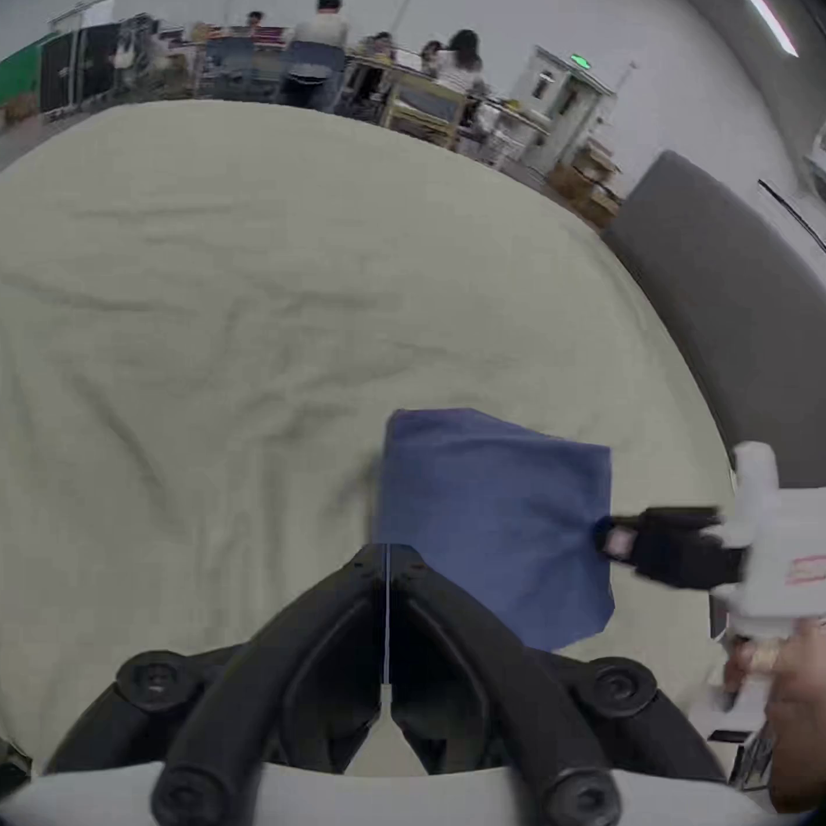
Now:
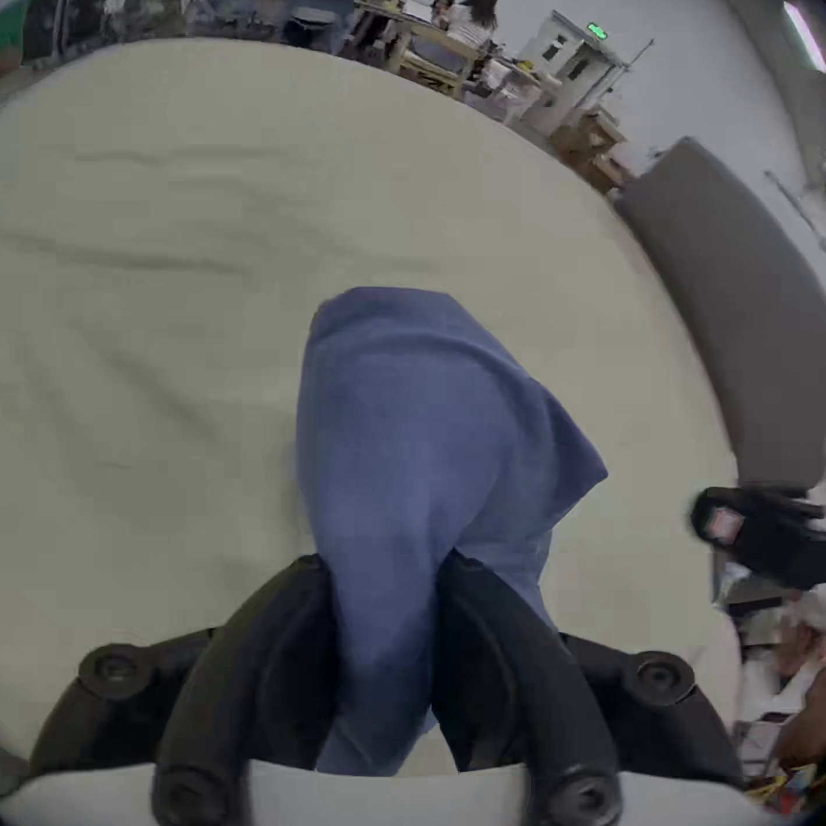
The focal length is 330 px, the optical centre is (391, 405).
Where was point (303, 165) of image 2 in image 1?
[256, 203]
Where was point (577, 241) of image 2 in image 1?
[546, 262]
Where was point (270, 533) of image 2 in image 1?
[157, 517]
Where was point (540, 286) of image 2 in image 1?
[488, 303]
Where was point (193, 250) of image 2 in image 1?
[143, 278]
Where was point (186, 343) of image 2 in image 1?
[121, 354]
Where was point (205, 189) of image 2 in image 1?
[165, 227]
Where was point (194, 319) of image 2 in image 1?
[131, 335]
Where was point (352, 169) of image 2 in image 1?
[303, 204]
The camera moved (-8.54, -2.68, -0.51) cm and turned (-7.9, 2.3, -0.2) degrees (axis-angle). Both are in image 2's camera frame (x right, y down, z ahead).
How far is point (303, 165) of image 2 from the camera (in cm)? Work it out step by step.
Same point in image 1: (256, 203)
Lens distortion: too large to triangulate
Depth by eye ≈ 31.5 cm
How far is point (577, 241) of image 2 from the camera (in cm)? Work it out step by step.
Same point in image 1: (546, 262)
Lens distortion: too large to triangulate
Depth by eye ≈ 52.0 cm
